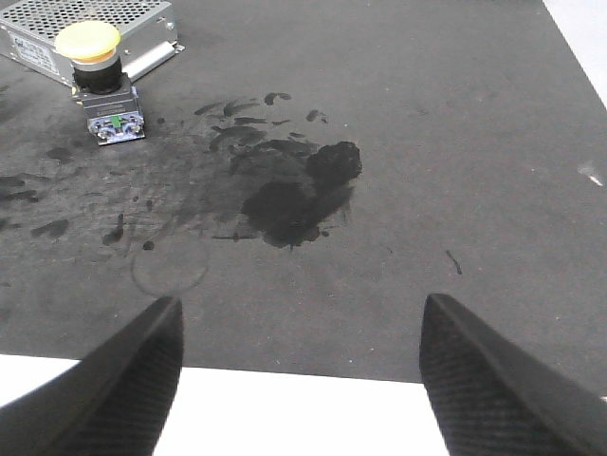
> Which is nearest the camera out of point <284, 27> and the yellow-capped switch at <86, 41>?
The yellow-capped switch at <86, 41>.
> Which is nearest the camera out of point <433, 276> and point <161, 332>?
Point <161, 332>.
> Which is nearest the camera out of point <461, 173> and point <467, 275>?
Point <467, 275>.
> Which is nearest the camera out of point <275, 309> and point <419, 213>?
Point <275, 309>.
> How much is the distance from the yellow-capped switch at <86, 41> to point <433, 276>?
Approx. 255 mm.
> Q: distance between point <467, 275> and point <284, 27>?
Approx. 308 mm.
